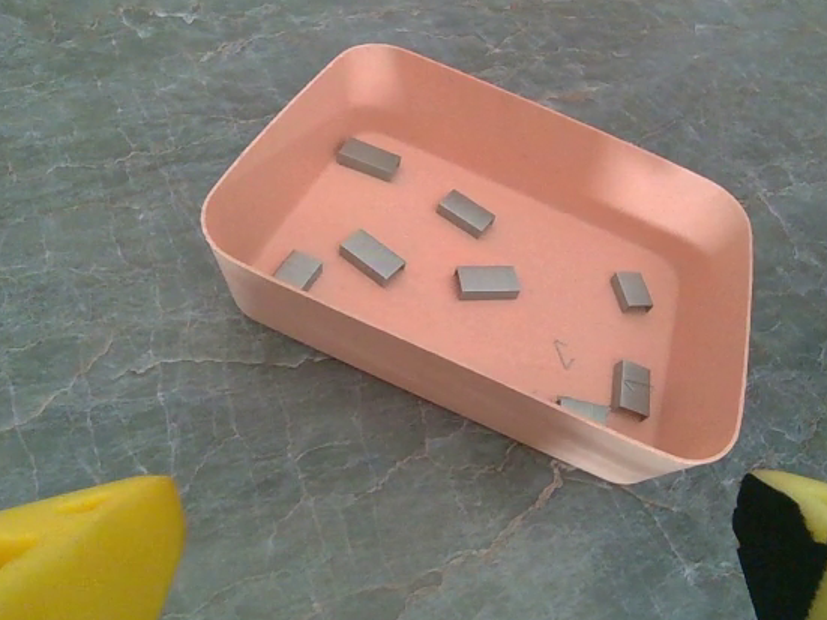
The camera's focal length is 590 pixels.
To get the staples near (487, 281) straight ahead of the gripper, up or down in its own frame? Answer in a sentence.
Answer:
The gripper should go down.
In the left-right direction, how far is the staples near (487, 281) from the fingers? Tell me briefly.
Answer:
12 millimetres right or so.
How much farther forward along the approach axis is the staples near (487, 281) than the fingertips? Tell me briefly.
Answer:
The staples near (487, 281): 144 millimetres.
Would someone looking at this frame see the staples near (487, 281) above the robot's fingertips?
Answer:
Yes.
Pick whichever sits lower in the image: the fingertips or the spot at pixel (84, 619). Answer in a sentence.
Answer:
The spot at pixel (84, 619) is lower in the image.
